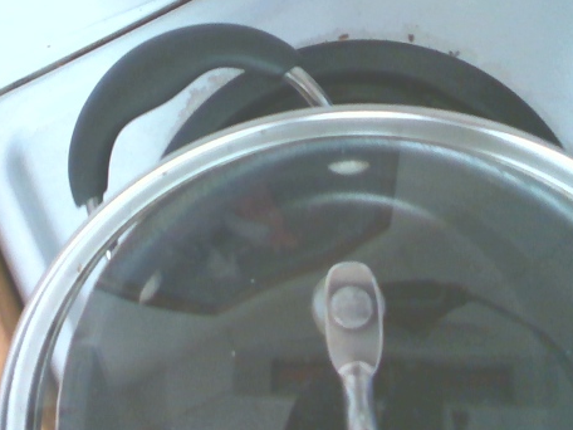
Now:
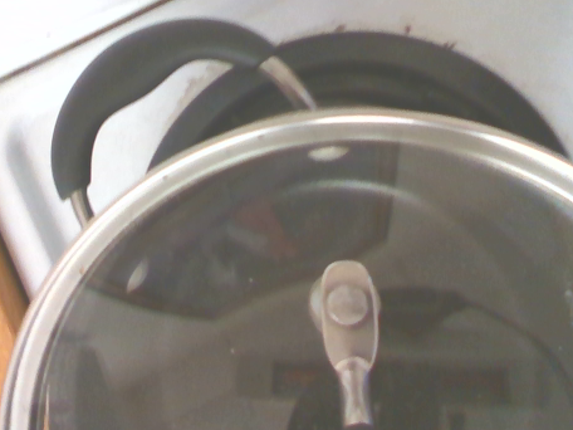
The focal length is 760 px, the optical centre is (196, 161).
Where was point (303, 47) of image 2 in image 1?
[307, 56]
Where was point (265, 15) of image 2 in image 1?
[268, 25]
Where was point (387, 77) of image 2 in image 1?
[393, 85]
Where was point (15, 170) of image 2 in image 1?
[16, 185]
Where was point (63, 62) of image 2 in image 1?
[64, 73]
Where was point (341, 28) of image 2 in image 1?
[344, 37]
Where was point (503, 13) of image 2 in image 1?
[509, 19]
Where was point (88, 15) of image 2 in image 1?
[89, 27]
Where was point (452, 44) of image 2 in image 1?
[457, 53]
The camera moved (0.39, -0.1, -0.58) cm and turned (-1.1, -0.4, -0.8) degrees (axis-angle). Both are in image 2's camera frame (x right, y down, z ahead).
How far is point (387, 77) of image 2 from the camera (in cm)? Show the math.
In image 1: (393, 85)
Lens distortion: small
Corrected for the turn = (393, 85) rotated by (1.1, 0.4, 0.8) degrees = (400, 73)
Disparity in x = 400 - 387 = 13 px
Pixels from centre = 400 - 196 = 204 px
Depth = (focal length × move right - pixels from centre × move ahead) / disparity = (760 × 0.39 - 204 × (-0.58)) / 13 = (296.4 - (-118.32)) / 13 = 414.72 / 13 = 31.9 cm
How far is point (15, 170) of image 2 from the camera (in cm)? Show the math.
In image 1: (16, 185)
Lens distortion: small
Corrected for the turn = (16, 185) rotated by (1.1, 0.4, 0.8) degrees = (21, 168)
Disparity in x = 21 - 15 = 6 px, too small to triangulate
Depth ≈ 33.7 cm
